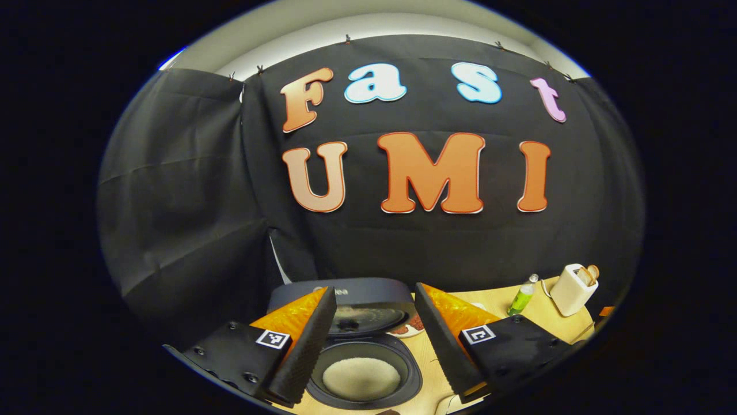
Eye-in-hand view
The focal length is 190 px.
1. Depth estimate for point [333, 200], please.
72.7 cm
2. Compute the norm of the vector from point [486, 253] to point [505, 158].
39.5 cm
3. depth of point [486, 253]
57.2 cm
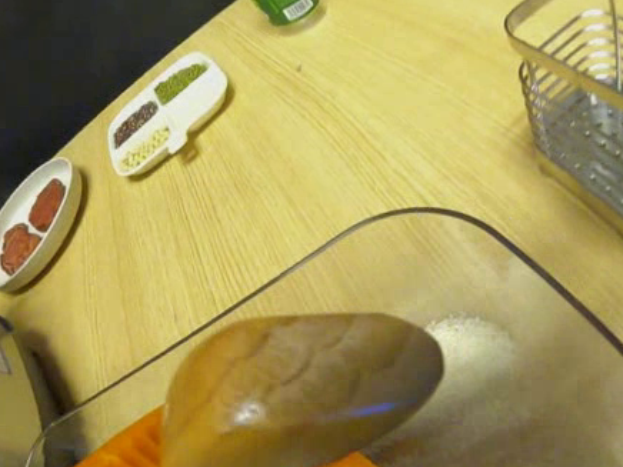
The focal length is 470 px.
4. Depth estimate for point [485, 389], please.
18.7 cm
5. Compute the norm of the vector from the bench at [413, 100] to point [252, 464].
29.5 cm
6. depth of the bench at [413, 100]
31.6 cm
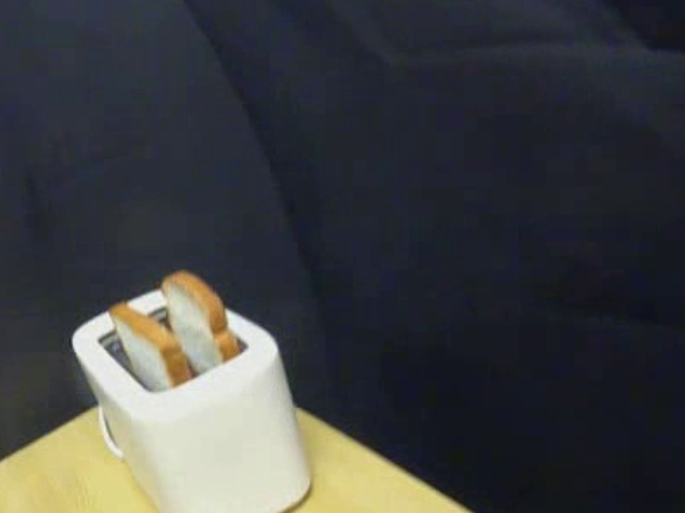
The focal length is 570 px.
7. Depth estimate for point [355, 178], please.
75.2 cm
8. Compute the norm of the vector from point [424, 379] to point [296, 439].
44.2 cm
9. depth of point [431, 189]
70.2 cm
